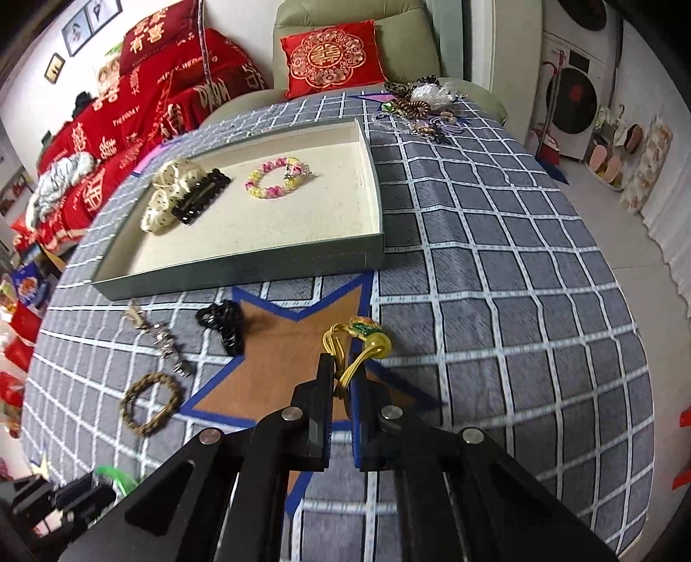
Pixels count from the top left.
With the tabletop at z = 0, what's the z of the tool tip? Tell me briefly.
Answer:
The drop is 21 mm.
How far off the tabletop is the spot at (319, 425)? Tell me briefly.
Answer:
Its height is 65 mm.
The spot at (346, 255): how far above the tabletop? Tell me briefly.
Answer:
Its height is 20 mm.
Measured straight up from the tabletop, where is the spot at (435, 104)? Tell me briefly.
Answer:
It's 21 mm up.
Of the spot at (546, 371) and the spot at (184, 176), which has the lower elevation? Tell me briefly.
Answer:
The spot at (546, 371) is lower.
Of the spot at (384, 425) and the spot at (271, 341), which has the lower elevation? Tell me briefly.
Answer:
The spot at (271, 341) is lower.
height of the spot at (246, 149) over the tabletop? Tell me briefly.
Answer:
Its height is 18 mm.
